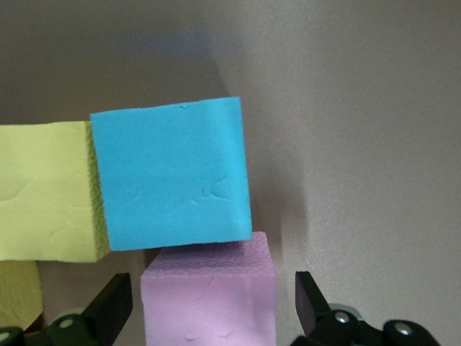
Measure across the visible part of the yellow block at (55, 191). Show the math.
True size ~ 5.6 cm
Endpoints: (55, 123), (55, 259)
Size in the image = 259 - 123 = 136 px
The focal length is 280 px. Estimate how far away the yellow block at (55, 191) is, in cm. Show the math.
Distance = focal length * true size / size in the image = 280 * 5.6 / 136 = 11.5 cm
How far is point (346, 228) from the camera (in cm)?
17.2
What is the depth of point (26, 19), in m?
0.164
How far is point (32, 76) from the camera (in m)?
0.167
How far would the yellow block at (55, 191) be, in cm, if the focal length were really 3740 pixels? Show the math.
Distance = focal length * true size / size in the image = 3740 * 5.6 / 136 = 154.0 cm
